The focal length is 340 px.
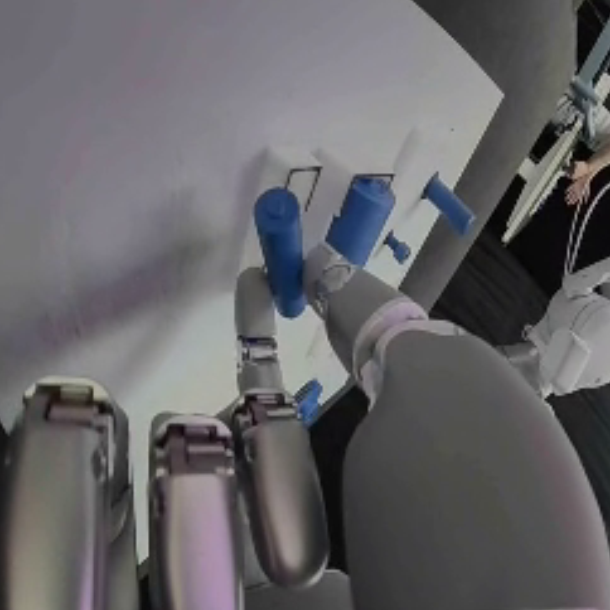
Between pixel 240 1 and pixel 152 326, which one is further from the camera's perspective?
pixel 152 326

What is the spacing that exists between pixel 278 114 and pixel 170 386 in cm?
11.9

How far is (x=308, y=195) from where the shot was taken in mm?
145

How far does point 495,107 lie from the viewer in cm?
28.9

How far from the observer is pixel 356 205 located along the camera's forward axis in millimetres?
156

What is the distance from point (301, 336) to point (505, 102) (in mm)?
302

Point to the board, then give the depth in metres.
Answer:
(104, 107), 0.076 metres

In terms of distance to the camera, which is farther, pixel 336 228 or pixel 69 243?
pixel 336 228

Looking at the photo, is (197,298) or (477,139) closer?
(197,298)

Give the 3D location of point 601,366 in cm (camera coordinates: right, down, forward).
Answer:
(32.0, 4.0, 28.0)

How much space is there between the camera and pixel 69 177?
77 millimetres

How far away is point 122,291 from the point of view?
0.369 feet

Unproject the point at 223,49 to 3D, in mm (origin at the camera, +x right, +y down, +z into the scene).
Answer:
(-24, -62, 92)

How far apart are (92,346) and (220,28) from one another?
9.6 cm

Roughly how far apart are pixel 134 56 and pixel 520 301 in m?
2.28

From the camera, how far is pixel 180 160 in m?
0.10

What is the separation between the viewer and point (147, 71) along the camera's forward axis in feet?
0.26

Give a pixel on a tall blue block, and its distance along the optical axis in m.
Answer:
[356,223], 0.160 m

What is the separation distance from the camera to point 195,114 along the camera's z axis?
9.8 cm
